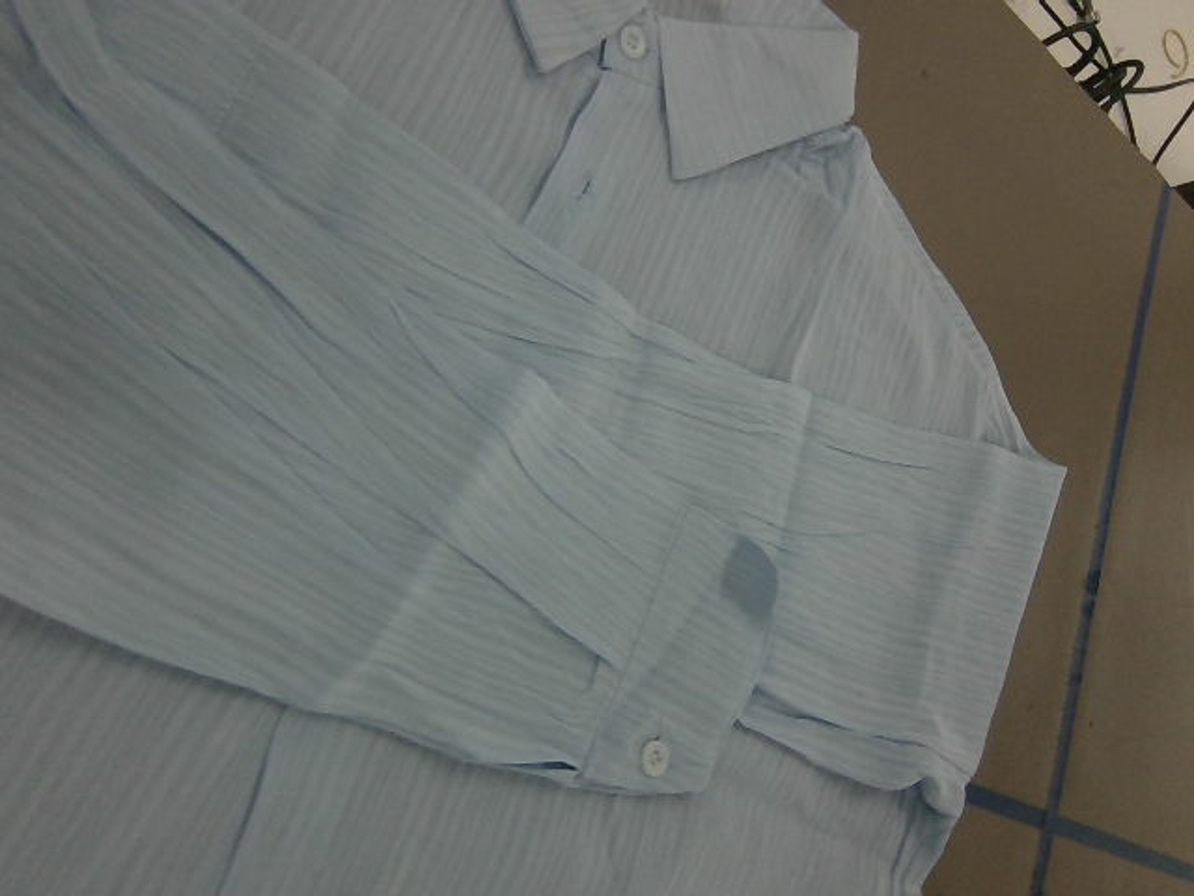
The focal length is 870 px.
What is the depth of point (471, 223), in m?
0.295
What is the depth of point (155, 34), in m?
0.247
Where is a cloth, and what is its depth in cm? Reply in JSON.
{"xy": [271, 185], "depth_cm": 26.1}
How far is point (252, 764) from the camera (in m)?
0.249
